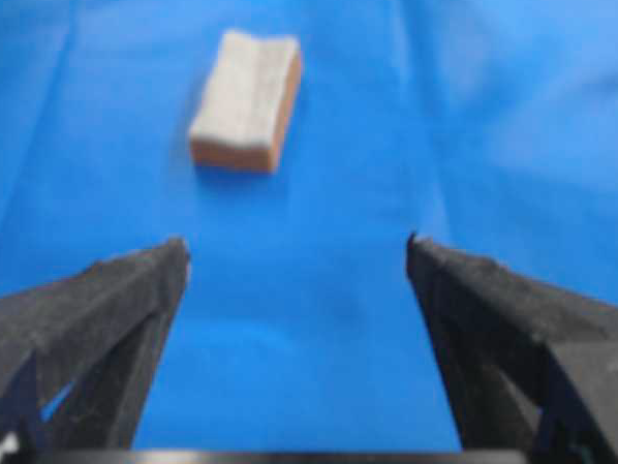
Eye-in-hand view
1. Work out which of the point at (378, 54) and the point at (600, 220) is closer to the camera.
the point at (600, 220)
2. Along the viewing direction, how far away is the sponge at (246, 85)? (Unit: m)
0.442 meters
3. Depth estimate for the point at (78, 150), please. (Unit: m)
0.438 meters
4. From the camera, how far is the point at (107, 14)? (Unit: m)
0.526 meters
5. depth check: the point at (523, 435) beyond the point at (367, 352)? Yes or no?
no
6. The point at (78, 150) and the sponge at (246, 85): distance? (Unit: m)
0.122 meters
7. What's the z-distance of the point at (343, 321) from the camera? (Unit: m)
0.370 meters
